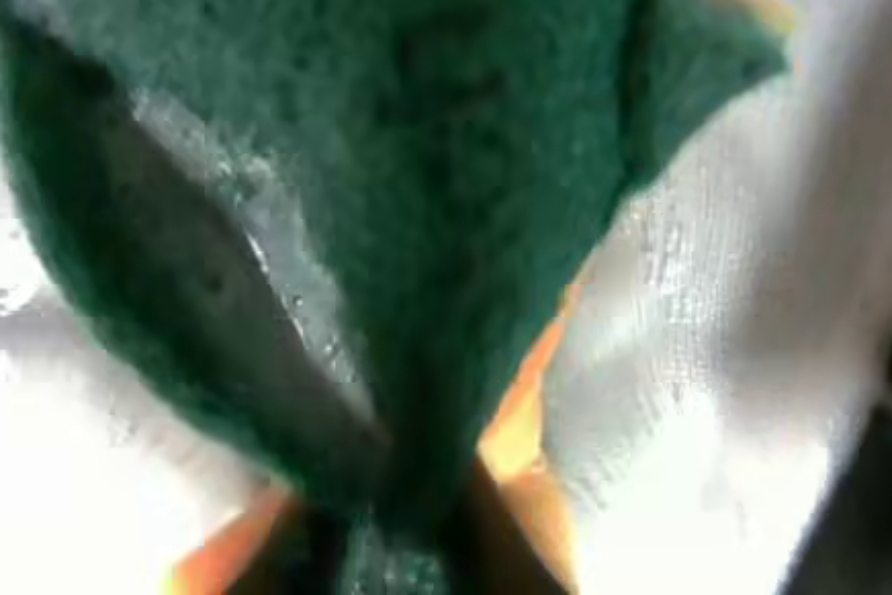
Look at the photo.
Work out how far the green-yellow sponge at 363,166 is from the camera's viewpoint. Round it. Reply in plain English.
From the viewpoint of this photo, the green-yellow sponge at 363,166 is 3 inches away.
